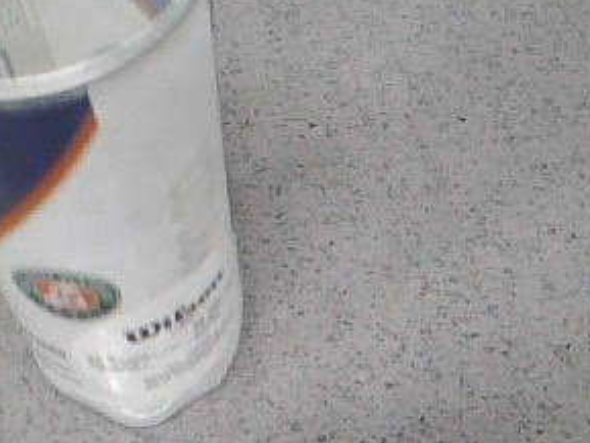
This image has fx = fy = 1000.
**Question:** the depth at the grey speckled bench at <521, 72>?
**Answer:** 0.442 metres.

**Question:** Is the spot at pixel <415, 5> farther from the camera than the spot at pixel <441, 370>?
**Answer:** Yes.

**Question:** For this image, is the camera closer to the spot at pixel <248, 113> or not, when compared with the spot at pixel <203, 378>?
**Answer:** No.

**Question:** quick q: the spot at pixel <407, 190> under 0.75 metres from the cam?
**Answer:** Yes.

**Question:** Depth-wise, which is further back, the spot at pixel <290, 313> or the spot at pixel <96, 188>?
**Answer:** The spot at pixel <290, 313>.

